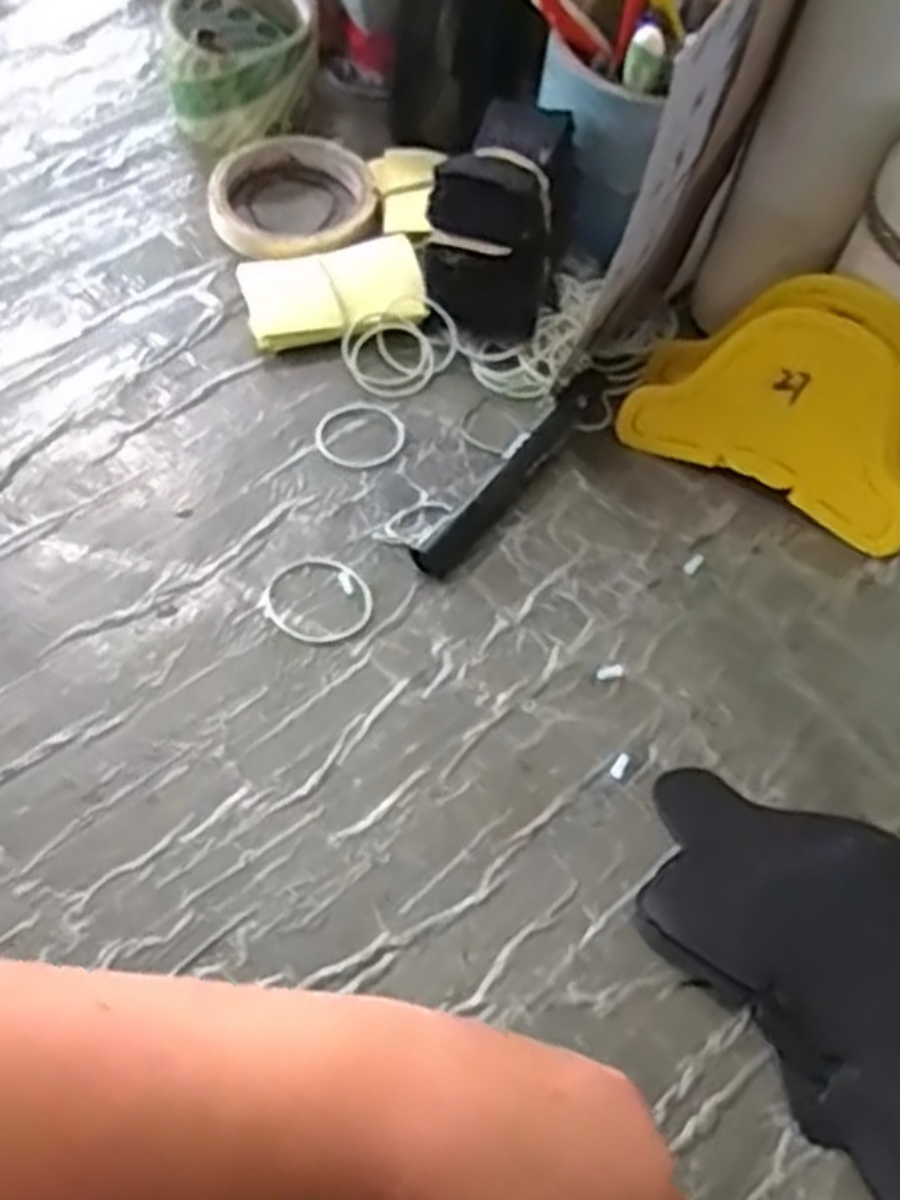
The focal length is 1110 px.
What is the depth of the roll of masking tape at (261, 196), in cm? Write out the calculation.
Edges: (206, 197), (379, 197)
Physical size ≈ 9.8 cm
Size in the image = 379 - 206 = 173 px
Depth = focal length * physical size / size in the image = 1110 * 9.8 / 173 = 62.9 cm
